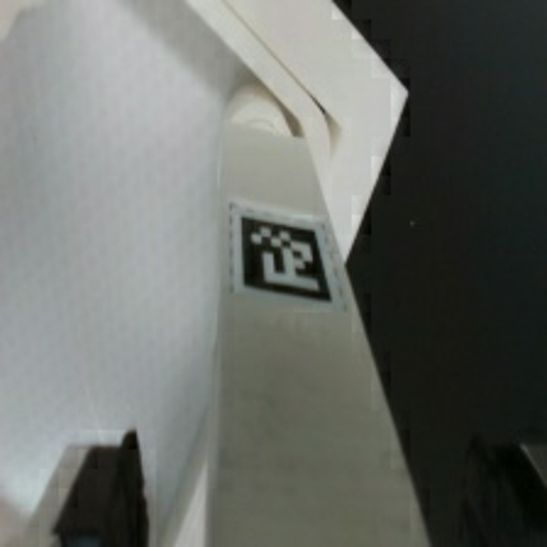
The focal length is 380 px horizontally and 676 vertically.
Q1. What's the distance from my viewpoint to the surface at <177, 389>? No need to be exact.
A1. I'd estimate 207 mm.

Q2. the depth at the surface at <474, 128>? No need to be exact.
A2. The depth is 197 mm.

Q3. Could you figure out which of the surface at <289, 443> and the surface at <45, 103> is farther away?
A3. The surface at <45, 103>, it's more distant.

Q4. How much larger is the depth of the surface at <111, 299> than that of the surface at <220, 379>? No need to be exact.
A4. Close to 124 mm.

